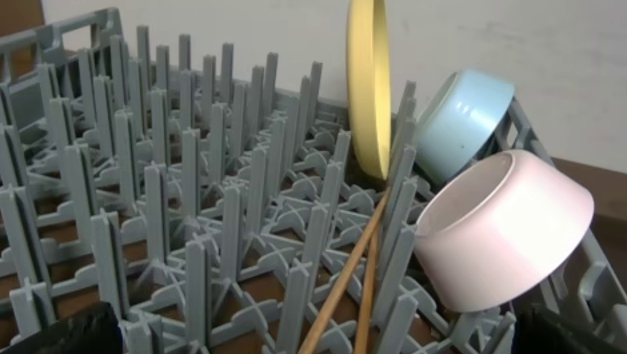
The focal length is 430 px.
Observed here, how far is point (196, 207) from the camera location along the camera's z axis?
1.140 ft

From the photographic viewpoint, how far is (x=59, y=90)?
0.456 meters

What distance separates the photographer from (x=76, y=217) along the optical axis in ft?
0.979

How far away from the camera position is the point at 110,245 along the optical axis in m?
0.226

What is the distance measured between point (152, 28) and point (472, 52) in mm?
442

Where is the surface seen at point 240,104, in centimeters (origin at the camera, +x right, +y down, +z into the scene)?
(-7.9, -7.8, 47.1)

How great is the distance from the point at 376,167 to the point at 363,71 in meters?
0.093

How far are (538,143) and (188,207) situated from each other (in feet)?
0.964

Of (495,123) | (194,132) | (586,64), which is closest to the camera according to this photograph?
(194,132)

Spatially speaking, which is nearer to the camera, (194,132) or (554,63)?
(194,132)

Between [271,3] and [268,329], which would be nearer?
[268,329]

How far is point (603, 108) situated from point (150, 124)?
0.568 m

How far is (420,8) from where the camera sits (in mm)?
540

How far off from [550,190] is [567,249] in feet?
0.113

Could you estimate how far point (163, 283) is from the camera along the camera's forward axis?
0.963 feet

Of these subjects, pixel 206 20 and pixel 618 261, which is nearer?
pixel 618 261

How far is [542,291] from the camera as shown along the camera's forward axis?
0.283 m

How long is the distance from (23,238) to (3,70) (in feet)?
0.745

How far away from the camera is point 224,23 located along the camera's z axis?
0.593 m

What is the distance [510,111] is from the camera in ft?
1.446

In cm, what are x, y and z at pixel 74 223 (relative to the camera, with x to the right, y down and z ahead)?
(-18.6, 3.6, 33.4)

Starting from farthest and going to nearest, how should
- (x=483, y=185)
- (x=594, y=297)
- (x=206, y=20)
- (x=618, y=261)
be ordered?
(x=206, y=20)
(x=618, y=261)
(x=483, y=185)
(x=594, y=297)

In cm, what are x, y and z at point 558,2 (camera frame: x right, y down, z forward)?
(28.9, -20.7, 50.8)
